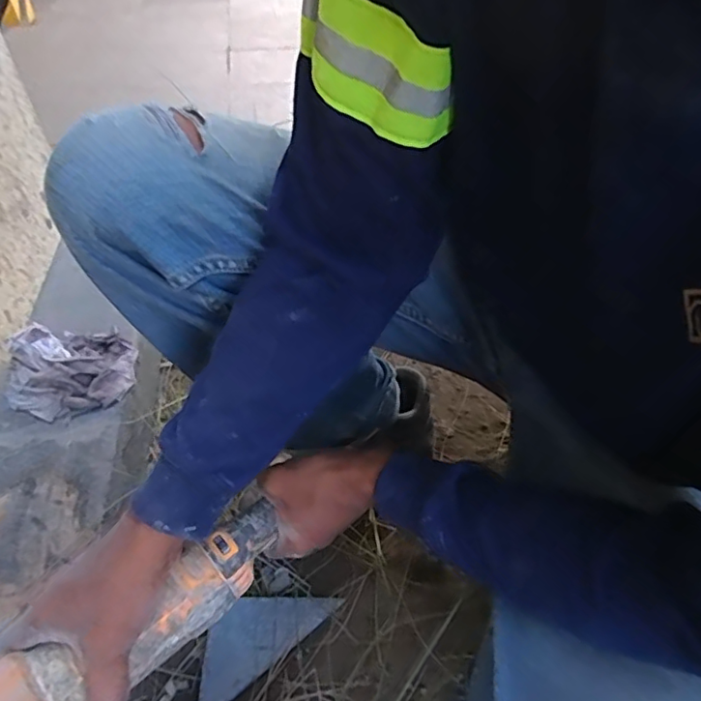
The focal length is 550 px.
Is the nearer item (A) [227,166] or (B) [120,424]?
(A) [227,166]

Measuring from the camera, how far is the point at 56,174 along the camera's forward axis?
353mm

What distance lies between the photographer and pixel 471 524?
0.342 metres

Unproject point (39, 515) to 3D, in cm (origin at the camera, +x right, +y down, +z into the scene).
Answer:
(-31.5, 16.8, 56.9)

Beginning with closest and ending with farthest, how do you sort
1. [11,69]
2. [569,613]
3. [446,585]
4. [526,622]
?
[569,613] → [526,622] → [446,585] → [11,69]

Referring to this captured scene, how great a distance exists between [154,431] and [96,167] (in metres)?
0.466

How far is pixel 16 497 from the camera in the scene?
1.932 feet

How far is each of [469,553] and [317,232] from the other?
0.216m

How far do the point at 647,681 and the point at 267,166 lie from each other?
395 millimetres

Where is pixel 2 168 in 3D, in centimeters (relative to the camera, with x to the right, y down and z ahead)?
(-48.2, -25.1, 81.0)

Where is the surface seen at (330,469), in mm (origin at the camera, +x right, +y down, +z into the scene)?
(-15, 89, 410)

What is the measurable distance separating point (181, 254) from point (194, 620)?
0.263 m

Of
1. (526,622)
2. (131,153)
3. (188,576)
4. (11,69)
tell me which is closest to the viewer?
(526,622)

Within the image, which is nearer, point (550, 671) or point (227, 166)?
point (550, 671)

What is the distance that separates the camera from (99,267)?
40.4cm

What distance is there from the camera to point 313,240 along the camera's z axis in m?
0.337

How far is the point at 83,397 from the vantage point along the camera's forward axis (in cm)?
67.6

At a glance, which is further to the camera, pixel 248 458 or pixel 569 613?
pixel 248 458

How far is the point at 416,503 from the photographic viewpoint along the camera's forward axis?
0.370 meters

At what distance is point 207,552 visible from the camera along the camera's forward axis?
1.361ft

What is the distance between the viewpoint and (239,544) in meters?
0.422

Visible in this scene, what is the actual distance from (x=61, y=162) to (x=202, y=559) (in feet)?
0.930

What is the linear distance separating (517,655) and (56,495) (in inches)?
19.20
